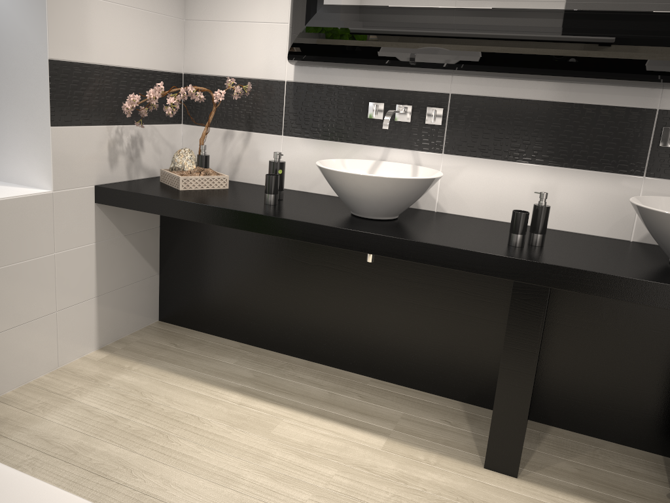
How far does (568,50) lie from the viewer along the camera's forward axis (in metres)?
2.25

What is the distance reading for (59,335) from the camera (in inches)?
107

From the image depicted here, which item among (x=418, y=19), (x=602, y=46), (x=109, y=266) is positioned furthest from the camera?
(x=109, y=266)

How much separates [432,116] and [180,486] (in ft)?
6.08

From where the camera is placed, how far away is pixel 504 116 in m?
2.60

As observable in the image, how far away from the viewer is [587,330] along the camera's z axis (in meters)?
2.45

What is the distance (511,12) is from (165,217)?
204 cm

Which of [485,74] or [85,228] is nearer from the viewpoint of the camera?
[485,74]

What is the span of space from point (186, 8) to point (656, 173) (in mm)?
2461

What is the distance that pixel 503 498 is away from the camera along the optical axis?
2.08 metres

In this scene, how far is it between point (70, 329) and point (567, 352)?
228cm

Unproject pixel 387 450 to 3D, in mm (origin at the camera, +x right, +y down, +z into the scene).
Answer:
(207, 867, 2304)

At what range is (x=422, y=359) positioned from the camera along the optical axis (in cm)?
277

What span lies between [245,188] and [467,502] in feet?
5.84

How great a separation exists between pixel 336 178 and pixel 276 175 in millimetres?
355

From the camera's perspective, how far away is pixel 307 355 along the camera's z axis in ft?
9.91

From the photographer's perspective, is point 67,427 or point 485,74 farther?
point 485,74

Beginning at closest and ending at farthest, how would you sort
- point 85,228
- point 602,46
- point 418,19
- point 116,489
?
point 116,489
point 602,46
point 418,19
point 85,228

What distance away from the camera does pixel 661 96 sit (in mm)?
2359

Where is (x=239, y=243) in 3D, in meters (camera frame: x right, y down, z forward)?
(-0.51, 0.06, 3.06)

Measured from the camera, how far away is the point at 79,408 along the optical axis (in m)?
2.42

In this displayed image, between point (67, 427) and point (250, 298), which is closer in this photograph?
point (67, 427)

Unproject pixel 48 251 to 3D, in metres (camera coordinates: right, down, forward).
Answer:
(-1.27, 0.08, 2.57)
